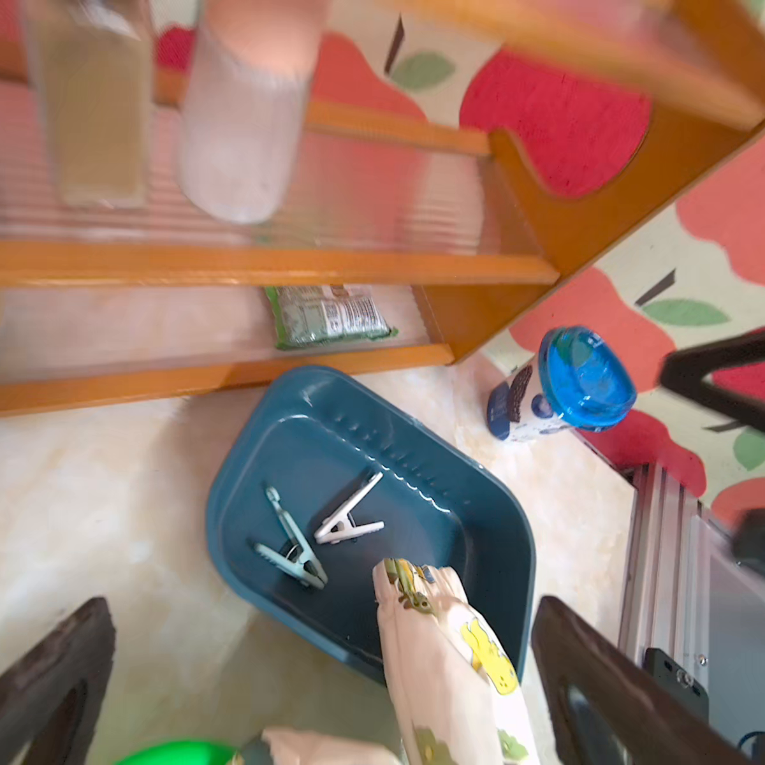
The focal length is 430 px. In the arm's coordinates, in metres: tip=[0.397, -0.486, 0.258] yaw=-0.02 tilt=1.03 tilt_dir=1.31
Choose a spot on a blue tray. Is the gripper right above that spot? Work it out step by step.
Blue tray: pixel (322, 434)
Spot straight below the gripper: (195, 627)
Gap right in the image ~ 0.087 m
Gap up in the image ~ 0.139 m
Image right, in the arm's axes = (cos(yaw), sin(yaw)) = (cos(-0.02), sin(-0.02)) = (1.000, -0.020)
Image up, in the arm's axes = (-sin(yaw), cos(yaw)) = (0.020, 1.000)
Move = gap right * image right + gap up * image up = 0.087 * (1.000, -0.020) + 0.139 * (0.020, 1.000) = (0.090, 0.137) m
Target = tip + move = (0.397, -0.486) + (0.090, 0.137) = (0.487, -0.349) m
Length of the move = sqrt(0.090**2 + 0.137**2) = 0.164 m
Lined up (within 0.02 m)? 0.164 >= 0.02, so no
